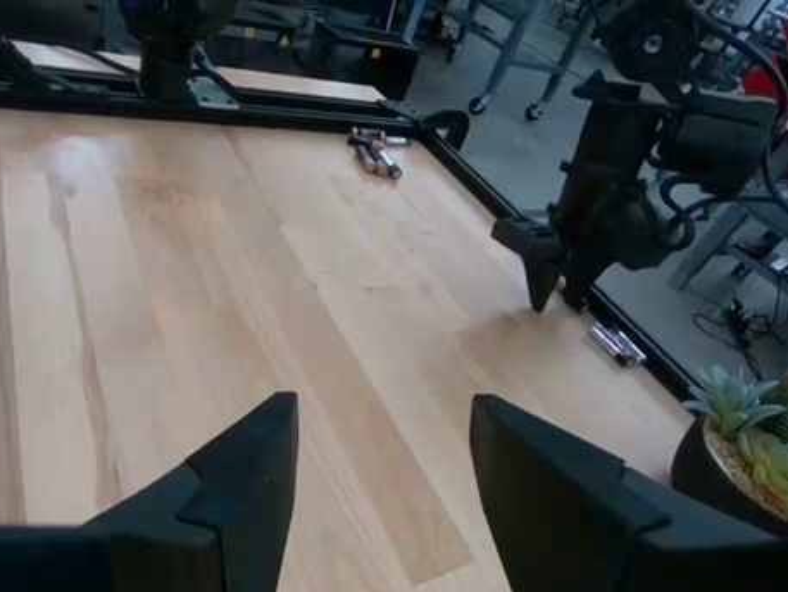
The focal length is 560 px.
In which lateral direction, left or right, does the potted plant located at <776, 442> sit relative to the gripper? right
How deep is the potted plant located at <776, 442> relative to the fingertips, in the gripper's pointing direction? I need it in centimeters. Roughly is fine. 23
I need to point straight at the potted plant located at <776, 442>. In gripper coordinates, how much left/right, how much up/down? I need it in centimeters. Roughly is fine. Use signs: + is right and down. [29, 16]
